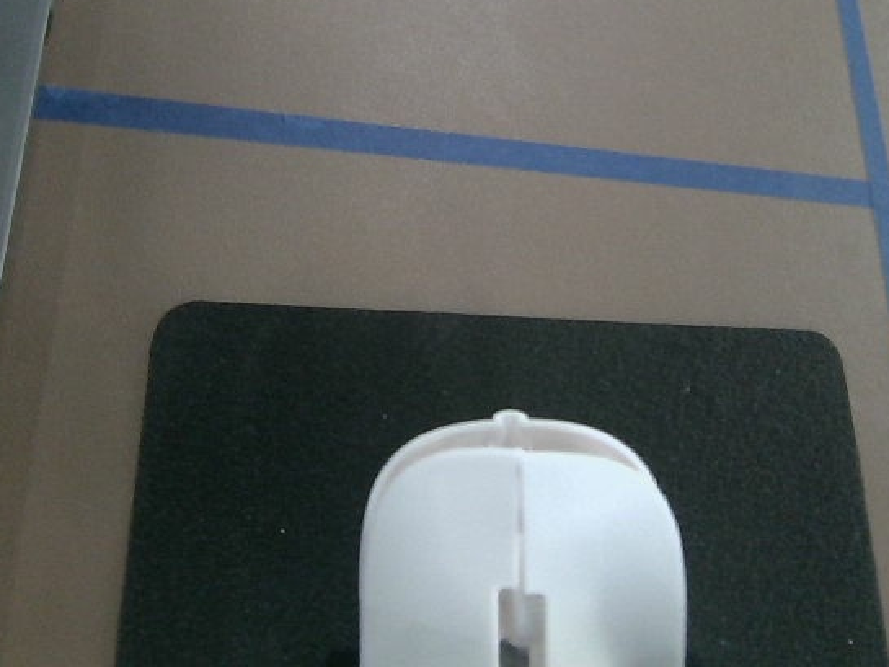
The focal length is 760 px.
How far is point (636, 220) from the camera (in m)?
0.24
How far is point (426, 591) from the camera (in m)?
0.12
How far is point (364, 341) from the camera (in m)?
0.21
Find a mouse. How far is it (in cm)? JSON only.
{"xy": [524, 537], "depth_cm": 12.2}
